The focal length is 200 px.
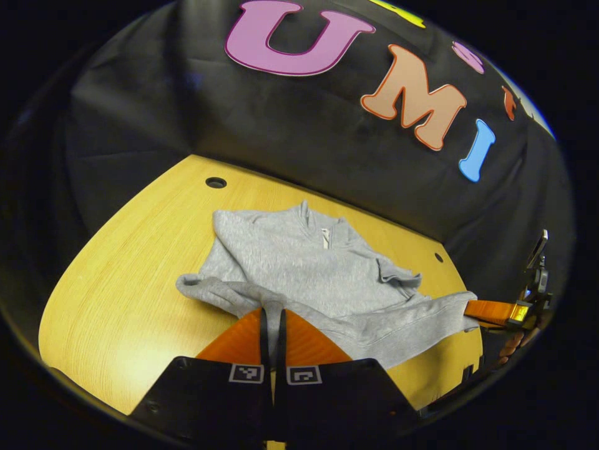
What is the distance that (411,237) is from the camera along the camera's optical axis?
2.182 ft

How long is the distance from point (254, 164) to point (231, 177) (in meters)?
0.077

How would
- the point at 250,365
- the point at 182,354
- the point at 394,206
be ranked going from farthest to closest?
the point at 394,206 → the point at 182,354 → the point at 250,365

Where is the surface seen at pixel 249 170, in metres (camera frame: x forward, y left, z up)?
(0.549, 0.143, 0.182)

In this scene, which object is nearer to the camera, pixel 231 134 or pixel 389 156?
pixel 231 134

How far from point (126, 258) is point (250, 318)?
0.785ft

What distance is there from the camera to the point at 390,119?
40.8cm

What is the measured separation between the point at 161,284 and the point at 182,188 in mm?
262

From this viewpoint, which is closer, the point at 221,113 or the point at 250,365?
the point at 250,365

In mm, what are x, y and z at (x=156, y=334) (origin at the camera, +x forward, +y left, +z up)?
(155, 164, -148)

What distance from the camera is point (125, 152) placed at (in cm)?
35.1

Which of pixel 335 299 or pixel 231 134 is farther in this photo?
pixel 231 134

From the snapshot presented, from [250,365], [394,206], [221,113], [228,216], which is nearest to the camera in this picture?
[250,365]

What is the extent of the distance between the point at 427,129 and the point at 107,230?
77.7cm

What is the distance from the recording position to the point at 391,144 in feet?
1.519

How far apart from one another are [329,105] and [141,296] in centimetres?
55.1

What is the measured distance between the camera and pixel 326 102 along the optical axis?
384 millimetres

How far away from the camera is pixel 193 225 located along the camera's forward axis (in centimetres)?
31.8

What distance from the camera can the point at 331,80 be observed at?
338 mm

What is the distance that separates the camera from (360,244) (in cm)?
42.7

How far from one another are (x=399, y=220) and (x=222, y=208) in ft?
1.946

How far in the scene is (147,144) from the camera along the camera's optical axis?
1.233 feet

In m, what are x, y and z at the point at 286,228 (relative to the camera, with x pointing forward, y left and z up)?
(0.390, 0.025, -0.008)
